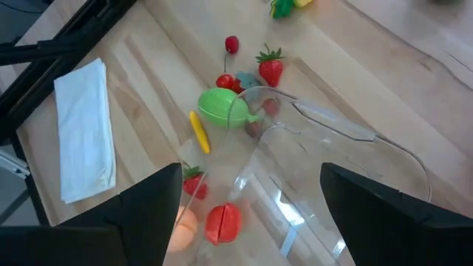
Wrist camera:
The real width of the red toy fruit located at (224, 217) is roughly 4 centimeters.
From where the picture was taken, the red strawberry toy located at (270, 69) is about 31 centimeters away.
